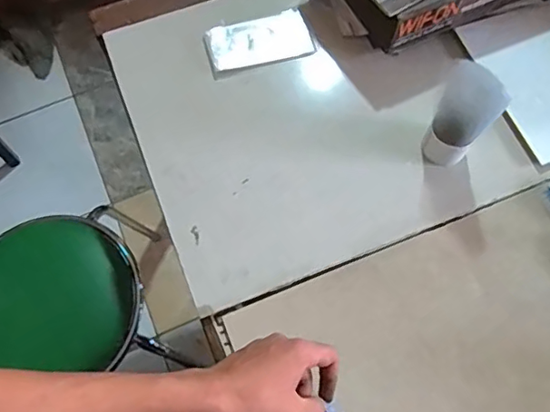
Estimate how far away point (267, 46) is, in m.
0.83
